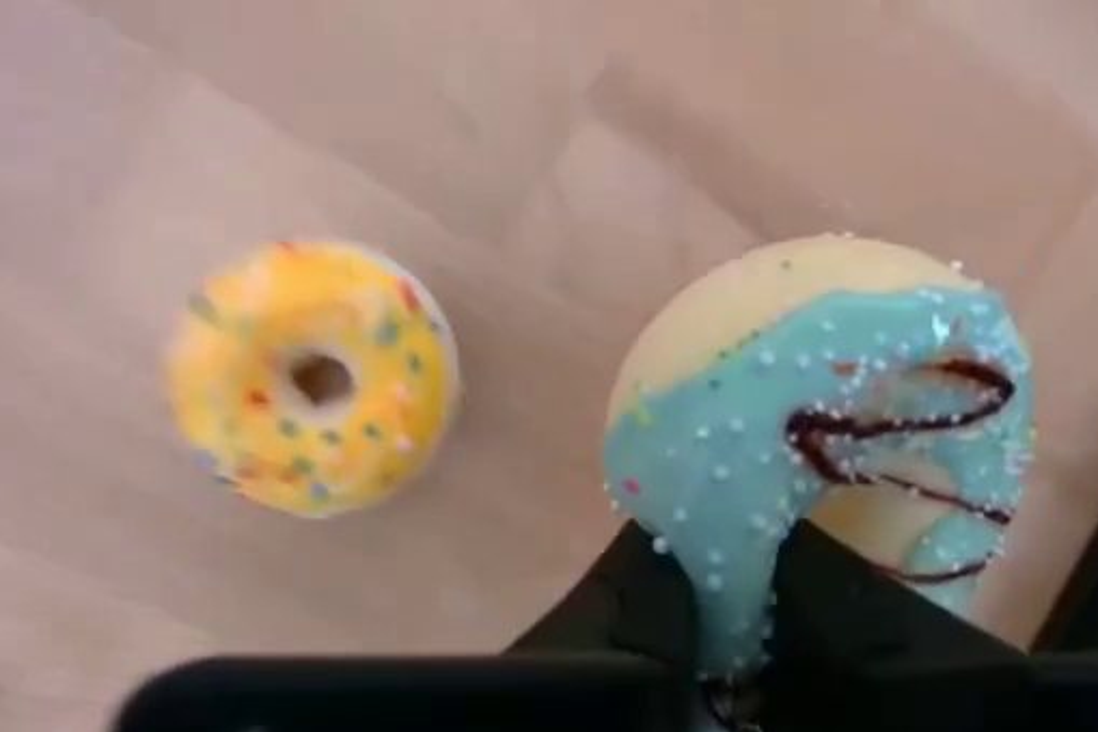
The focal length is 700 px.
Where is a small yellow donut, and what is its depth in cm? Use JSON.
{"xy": [316, 378], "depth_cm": 12.9}
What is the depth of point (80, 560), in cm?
13.1
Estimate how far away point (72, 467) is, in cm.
12.9
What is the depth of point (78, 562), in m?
0.131
